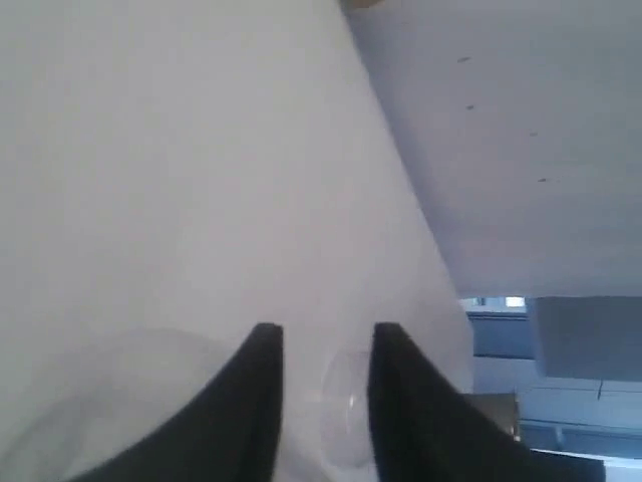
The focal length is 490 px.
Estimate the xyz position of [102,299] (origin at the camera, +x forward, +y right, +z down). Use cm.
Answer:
(20.4, -8.9, 3.3)

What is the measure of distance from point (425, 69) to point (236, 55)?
265mm

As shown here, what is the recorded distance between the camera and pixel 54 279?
184 millimetres

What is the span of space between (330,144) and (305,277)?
0.139 m

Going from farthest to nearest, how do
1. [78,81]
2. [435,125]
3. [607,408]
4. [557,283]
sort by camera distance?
[607,408], [557,283], [435,125], [78,81]

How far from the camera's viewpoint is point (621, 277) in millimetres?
811

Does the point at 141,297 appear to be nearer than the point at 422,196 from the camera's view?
Yes

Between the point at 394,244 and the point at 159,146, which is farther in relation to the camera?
the point at 394,244

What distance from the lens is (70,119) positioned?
195mm

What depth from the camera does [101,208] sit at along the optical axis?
0.677 ft

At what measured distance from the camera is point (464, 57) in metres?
0.494

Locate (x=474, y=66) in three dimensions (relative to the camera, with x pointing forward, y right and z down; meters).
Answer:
(0.500, 0.157, -0.153)

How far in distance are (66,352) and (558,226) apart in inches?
27.24

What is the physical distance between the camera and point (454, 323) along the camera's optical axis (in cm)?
92.9

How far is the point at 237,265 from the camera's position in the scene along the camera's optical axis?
0.294m

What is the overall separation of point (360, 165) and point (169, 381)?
0.338 m

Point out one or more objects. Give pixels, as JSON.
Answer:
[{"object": "small clear dome lid", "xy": [345, 412]}]

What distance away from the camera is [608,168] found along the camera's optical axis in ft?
1.934
